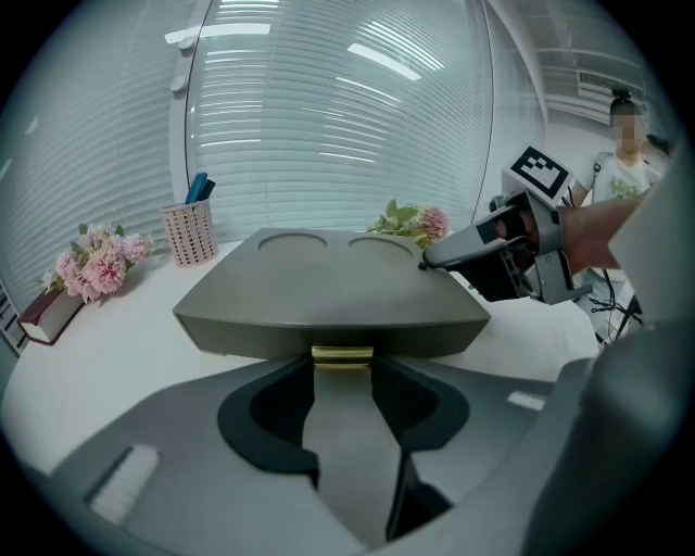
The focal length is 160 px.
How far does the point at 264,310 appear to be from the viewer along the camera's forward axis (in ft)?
0.314

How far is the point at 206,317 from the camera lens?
0.084 meters

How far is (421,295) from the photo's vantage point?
0.396ft

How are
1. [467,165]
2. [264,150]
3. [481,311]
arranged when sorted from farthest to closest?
[467,165], [264,150], [481,311]

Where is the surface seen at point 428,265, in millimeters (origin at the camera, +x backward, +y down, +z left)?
(-160, -10, -86)

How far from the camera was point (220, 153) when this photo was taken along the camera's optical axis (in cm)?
23.2

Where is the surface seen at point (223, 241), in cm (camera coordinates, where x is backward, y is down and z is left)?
(-32.2, -7.7, 28.3)

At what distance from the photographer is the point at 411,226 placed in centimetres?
29.4

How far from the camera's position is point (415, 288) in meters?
0.126

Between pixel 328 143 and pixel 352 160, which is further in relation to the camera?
pixel 352 160

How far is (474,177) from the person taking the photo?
571 millimetres

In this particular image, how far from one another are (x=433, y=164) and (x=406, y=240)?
0.453 metres

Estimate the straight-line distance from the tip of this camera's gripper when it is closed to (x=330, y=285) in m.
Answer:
0.051

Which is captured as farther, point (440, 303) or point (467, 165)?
point (467, 165)

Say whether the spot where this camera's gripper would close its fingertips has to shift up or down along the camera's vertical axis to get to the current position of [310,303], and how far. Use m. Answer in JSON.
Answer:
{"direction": "up", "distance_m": 0.035}

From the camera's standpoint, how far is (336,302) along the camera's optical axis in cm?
10.7

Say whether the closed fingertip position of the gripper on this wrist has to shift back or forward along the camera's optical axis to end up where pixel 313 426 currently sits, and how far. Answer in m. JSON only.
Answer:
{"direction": "back", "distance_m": 0.032}

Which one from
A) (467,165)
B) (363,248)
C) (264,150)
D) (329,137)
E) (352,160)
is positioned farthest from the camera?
(467,165)

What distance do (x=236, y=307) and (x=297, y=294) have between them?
1.63 inches

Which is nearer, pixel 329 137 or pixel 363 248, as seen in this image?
pixel 363 248

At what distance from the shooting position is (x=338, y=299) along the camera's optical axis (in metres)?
0.109

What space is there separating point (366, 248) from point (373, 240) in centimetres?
3.4

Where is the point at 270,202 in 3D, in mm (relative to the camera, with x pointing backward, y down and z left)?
(-333, -164, 170)

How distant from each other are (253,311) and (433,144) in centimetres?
64.8

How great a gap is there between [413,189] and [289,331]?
21.88 inches

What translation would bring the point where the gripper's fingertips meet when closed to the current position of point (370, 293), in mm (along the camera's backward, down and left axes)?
(-6, -40, -10)

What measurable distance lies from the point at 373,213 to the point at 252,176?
0.328m
